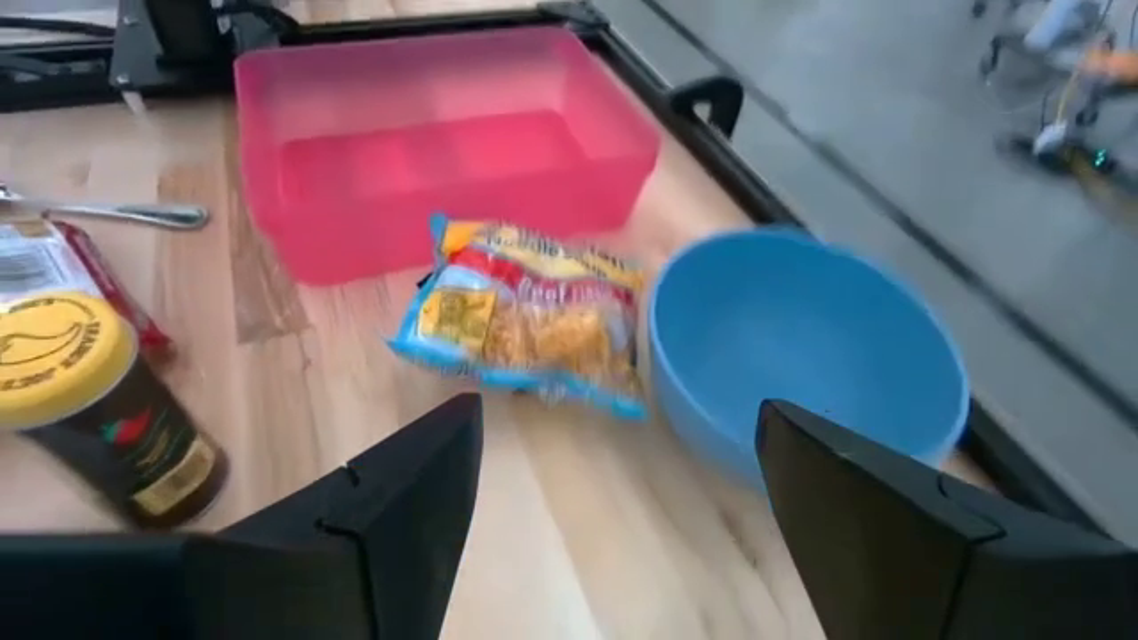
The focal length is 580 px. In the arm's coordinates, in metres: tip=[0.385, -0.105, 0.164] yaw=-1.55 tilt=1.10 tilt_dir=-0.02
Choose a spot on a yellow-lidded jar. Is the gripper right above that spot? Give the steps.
Yellow-lidded jar: pixel (89, 408)
Spot straight below the gripper: below the picture
Offset right in the picture ≈ -0.166 m
Offset up in the picture ≈ 0.048 m
Picture right, in the arm's axes = (cos(yaw), sin(yaw)) = (cos(-1.55), sin(-1.55)) = (0.021, -1.000)
Picture up, in the arm's axes = (-sin(yaw), cos(yaw)) = (1.000, 0.021)
Move = offset right × picture right + offset up × picture up = -0.166 × (0.021, -1.000) + 0.048 × (1.000, 0.021) = (0.045, 0.167) m
New position = tip + move = (0.385, -0.105) + (0.045, 0.167) = (0.430, 0.062) m
Distance to move = √(0.045² + 0.167²) = 0.173 m
Lined up (within 0.02 m)? 0.173 ≥ 0.02, so no
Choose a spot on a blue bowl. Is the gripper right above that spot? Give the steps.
Blue bowl: pixel (809, 384)
Spot straight below the gripper: below the picture
Offset right in the picture ≈ 0.140 m
Offset up in the picture ≈ 0.136 m
Picture right, in the arm's axes = (cos(yaw), sin(yaw)) = (cos(-1.55), sin(-1.55)) = (0.021, -1.000)
Picture up, in the arm's axes = (-sin(yaw), cos(yaw)) = (1.000, 0.021)
Move = offset right × picture right + offset up × picture up = 0.140 × (0.021, -1.000) + 0.136 × (1.000, 0.021) = (0.139, -0.137) m
New position = tip + move = (0.385, -0.105) + (0.139, -0.137) = (0.524, -0.242) m
Distance to move = √(0.139² + (-0.137)²) = 0.195 m
Lined up (within 0.02 m)? 0.195 ≥ 0.02, so no
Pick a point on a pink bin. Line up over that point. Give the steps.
Pink bin: pixel (445, 152)
Spot straight below the gripper: below the picture
Offset right in the picture ≈ -0.099 m
Offset up in the picture ≈ 0.355 m
Picture right, in the arm's axes = (cos(yaw), sin(yaw)) = (cos(-1.55), sin(-1.55)) = (0.021, -1.000)
Picture up, in the arm's axes = (-sin(yaw), cos(yaw)) = (1.000, 0.021)
Move = offset right × picture right + offset up × picture up = -0.099 × (0.021, -1.000) + 0.355 × (1.000, 0.021) = (0.353, 0.106) m
New position = tip + move = (0.385, -0.105) + (0.353, 0.106) = (0.738, 0.001) m
Distance to move = √(0.353² + 0.106²) = 0.369 m
Lined up before the move (within 0.02 m)? 0.369 ≥ 0.02, so no
